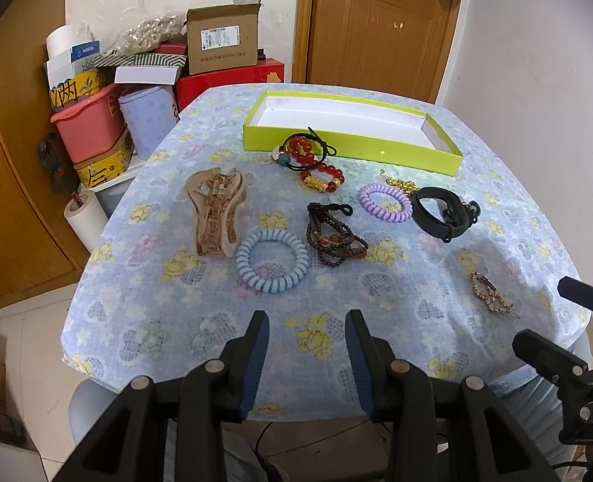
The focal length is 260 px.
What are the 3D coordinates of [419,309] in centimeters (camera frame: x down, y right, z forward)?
(4.9, 8.9, 16.6)

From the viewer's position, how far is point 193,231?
20.5cm

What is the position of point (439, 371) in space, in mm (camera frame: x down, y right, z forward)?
(85, 93, 133)

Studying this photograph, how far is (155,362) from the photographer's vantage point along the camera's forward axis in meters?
0.13

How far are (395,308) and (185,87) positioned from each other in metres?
0.91

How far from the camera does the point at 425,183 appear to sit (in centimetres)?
27.1

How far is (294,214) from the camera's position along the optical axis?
223 millimetres

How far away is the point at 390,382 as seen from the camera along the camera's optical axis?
6.9cm

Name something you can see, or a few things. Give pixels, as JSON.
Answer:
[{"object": "pale blue coil hair tie", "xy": [272, 260]}]

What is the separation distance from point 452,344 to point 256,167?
0.817 ft

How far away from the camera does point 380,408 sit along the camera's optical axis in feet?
0.20

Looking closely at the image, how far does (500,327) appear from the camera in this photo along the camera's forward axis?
0.15 metres

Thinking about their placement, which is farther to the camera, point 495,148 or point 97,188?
point 495,148

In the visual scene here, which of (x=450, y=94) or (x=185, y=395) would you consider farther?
(x=450, y=94)

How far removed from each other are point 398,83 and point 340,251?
52.85 inches

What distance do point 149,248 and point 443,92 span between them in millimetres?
1705

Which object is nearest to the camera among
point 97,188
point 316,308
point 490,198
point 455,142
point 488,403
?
point 488,403

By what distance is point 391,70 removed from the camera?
1.03 metres
